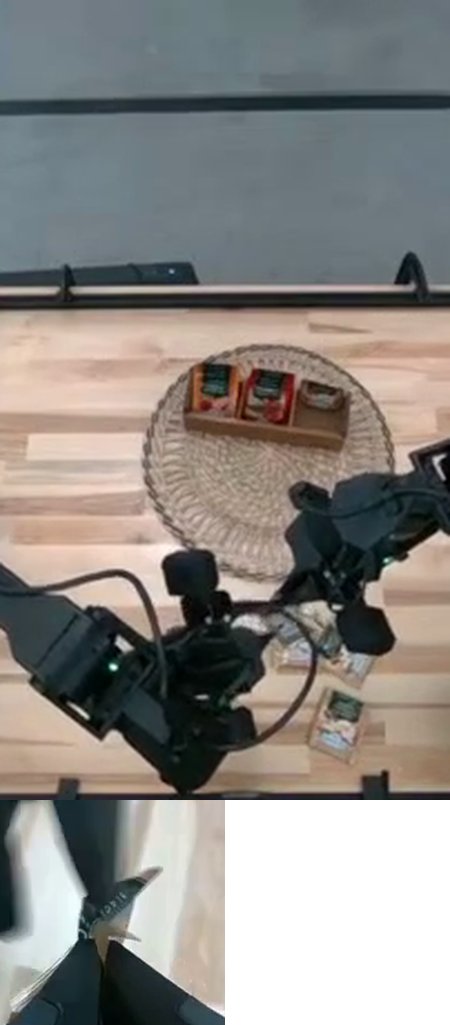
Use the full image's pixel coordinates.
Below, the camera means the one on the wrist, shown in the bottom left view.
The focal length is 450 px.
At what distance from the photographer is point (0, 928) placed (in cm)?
11.9

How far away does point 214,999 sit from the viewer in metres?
0.354

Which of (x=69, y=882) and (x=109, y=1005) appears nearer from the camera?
(x=109, y=1005)

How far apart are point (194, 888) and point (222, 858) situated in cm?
3.9

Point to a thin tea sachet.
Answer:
(111, 907)

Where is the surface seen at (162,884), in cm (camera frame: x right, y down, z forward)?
(4.3, -2.6, 40.3)

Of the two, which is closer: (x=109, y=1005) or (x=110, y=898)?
(x=109, y=1005)

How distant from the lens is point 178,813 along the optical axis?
0.433 meters

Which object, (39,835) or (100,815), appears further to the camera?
(39,835)

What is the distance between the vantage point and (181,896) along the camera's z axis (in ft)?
1.296

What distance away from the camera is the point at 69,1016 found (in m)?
0.068

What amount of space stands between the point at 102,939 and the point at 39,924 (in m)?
0.306

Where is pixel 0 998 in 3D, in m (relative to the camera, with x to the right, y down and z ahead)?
(-0.097, 0.074, 0.378)

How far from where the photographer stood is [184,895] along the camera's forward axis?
39.5cm

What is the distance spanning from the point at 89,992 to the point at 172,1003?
14 millimetres

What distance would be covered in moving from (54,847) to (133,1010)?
0.379 meters

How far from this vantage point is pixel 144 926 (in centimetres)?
38.7

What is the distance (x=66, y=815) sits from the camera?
4.02 inches
